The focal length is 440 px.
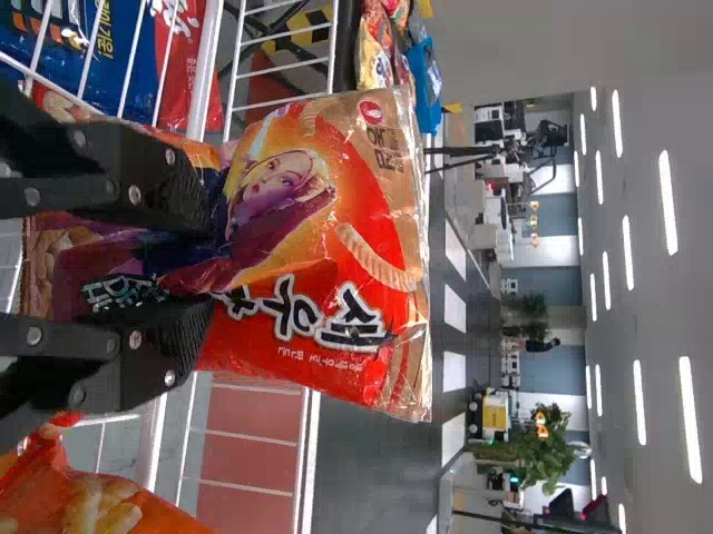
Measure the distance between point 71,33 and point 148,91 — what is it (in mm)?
50

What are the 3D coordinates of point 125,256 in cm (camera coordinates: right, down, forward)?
(-8.7, -0.3, 16.0)

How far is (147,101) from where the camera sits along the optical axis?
0.296 meters

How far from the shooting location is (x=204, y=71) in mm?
310

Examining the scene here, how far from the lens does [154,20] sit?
294 millimetres

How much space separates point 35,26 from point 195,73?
0.303ft

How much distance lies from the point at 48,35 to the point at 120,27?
0.041 m

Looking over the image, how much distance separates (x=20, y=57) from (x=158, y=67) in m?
0.076

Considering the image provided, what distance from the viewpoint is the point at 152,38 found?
0.294 meters

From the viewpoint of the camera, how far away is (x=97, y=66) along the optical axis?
0.276 metres

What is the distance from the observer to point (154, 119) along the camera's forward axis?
29.8 centimetres

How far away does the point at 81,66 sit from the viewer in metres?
0.271

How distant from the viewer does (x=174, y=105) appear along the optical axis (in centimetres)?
30.8

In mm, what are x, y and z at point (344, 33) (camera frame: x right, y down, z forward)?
(-38, -533, 1005)

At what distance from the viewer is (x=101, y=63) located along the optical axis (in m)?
0.277

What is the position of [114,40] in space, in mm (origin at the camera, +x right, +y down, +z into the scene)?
(-159, -145, 280)
